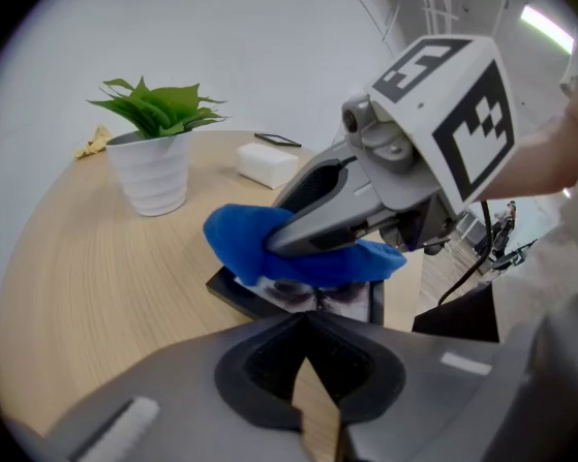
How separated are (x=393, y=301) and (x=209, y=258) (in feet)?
0.676

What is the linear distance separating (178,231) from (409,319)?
0.284m

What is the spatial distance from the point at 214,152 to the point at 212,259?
1.297 feet

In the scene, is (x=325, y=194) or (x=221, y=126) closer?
(x=325, y=194)

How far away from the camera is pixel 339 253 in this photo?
0.134 metres

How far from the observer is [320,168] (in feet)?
0.451

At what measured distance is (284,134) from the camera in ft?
3.410

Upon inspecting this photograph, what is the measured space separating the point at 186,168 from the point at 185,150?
0.093 feet

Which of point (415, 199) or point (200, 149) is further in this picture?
point (200, 149)

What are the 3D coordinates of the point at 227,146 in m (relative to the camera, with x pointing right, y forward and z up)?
(-0.211, 0.487, 0.292)

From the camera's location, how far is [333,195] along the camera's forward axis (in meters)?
0.114

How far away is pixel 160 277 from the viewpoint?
0.116m

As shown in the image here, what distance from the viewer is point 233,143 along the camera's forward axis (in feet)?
1.749

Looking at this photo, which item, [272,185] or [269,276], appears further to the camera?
[272,185]

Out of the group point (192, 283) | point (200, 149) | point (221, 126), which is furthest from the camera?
point (221, 126)

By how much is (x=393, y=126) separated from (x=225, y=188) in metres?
0.249

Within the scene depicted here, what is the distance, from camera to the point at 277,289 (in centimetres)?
12.8

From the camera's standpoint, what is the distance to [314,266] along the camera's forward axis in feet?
0.434

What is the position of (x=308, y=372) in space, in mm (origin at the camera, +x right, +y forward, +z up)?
(13, 87, -102)

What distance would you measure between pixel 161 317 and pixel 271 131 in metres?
1.136

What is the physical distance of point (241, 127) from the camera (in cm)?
81.5

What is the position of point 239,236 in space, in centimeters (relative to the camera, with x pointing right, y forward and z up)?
(-4.3, 13.1, -0.4)

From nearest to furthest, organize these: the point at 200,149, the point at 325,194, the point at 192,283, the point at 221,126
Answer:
the point at 192,283
the point at 325,194
the point at 200,149
the point at 221,126
